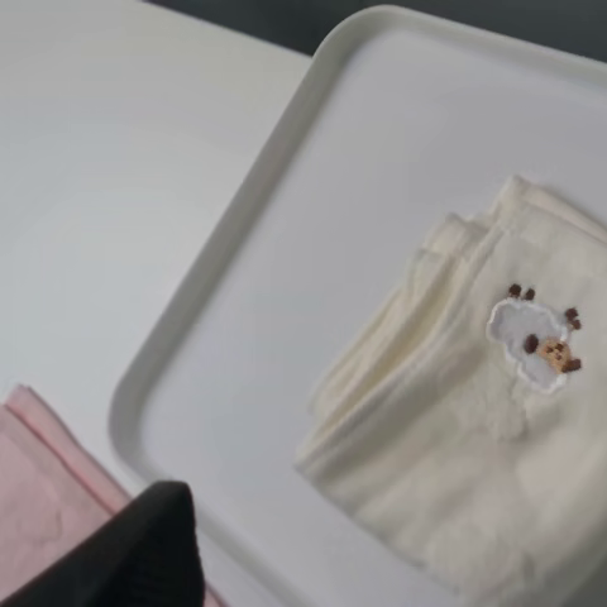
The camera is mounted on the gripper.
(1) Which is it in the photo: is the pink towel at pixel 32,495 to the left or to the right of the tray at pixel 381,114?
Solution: left
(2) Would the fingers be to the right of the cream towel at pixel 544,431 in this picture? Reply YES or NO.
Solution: NO
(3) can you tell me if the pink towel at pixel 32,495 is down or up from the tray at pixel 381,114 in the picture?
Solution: down
